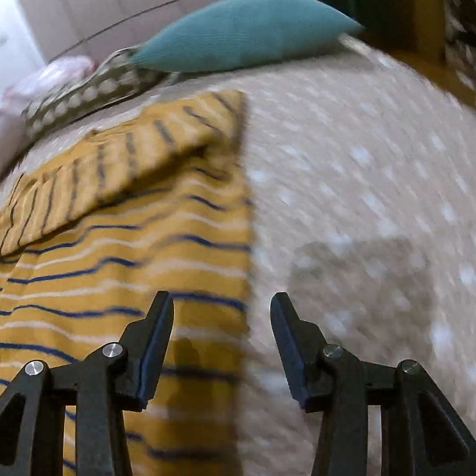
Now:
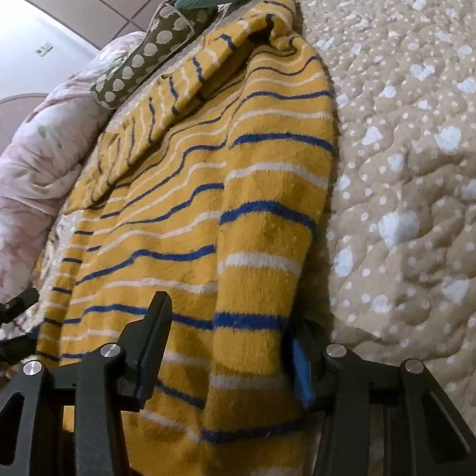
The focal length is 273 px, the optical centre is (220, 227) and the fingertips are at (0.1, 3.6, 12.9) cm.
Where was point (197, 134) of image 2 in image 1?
[117, 242]
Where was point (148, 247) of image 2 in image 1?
[61, 347]
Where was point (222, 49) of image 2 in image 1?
[161, 151]
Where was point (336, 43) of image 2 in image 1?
[267, 180]
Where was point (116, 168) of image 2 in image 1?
[29, 230]
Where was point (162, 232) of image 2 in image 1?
[73, 332]
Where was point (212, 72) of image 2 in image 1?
[145, 173]
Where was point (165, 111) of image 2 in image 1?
[88, 191]
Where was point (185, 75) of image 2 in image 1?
[116, 155]
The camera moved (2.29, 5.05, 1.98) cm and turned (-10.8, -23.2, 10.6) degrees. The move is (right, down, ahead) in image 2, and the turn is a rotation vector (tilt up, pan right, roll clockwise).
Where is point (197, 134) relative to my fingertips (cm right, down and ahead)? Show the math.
In image 1: (117, 242)
Lens distortion: too large to triangulate
Estimated depth ≈ 20.7 cm
Right of the camera ≈ -1.9 cm
Down from the camera ≈ -7.4 cm
Offset = (right, down, depth) - fingertips = (-1.9, -7.4, 20.7) - (0.1, 3.6, 12.9) = (-2.0, -11.0, 7.8) cm
Between the fingers? no
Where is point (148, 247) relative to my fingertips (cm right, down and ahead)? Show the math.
In image 1: (61, 347)
Lens distortion: too large to triangulate
Estimated depth ≈ 18.1 cm
Right of the camera = (x - centre x) · depth / focal length = (148 - 220) · 18.1 / 273 = -4.8 cm
Down from the camera = (y - centre y) · depth / focal length = (247 - 227) · 18.1 / 273 = 1.3 cm
Offset = (right, down, depth) - fingertips = (-4.8, 1.3, 18.1) - (0.1, 3.6, 12.9) = (-4.9, -2.3, 5.2) cm
Between the fingers? no
